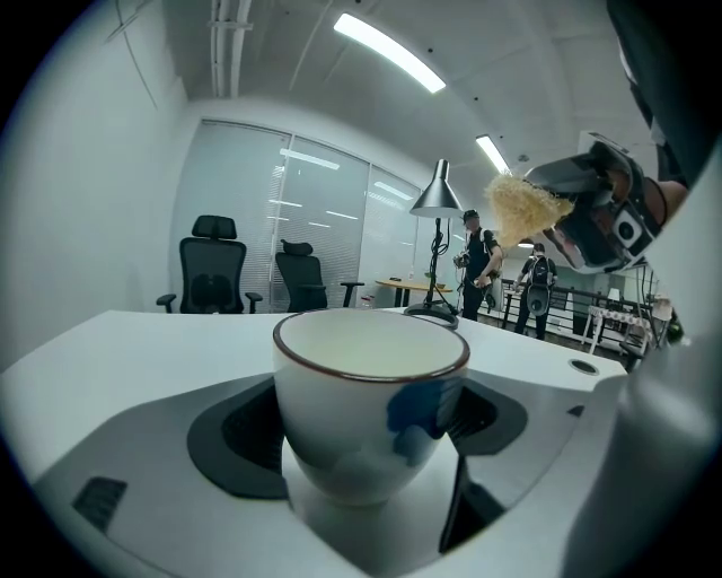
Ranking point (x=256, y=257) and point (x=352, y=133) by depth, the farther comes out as point (x=352, y=133).
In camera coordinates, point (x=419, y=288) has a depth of 1.69 m.
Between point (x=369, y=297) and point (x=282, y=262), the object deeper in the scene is point (x=369, y=297).
